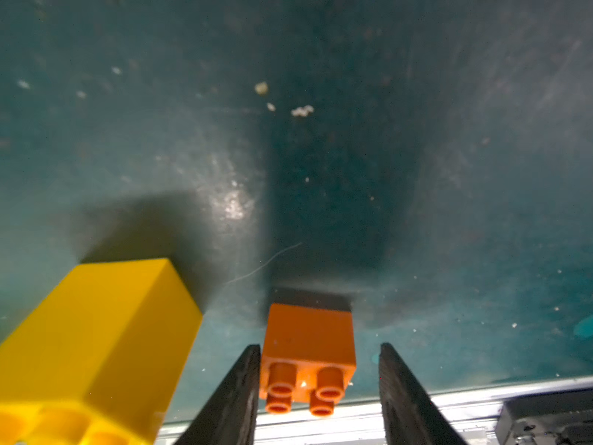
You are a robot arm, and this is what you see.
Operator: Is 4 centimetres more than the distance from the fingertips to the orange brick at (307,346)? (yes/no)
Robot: yes
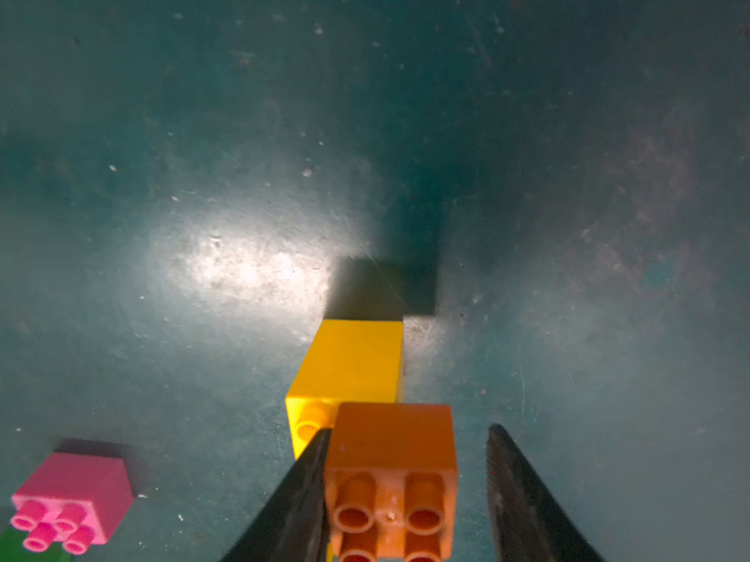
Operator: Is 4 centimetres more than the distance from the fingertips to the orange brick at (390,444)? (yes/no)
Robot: yes
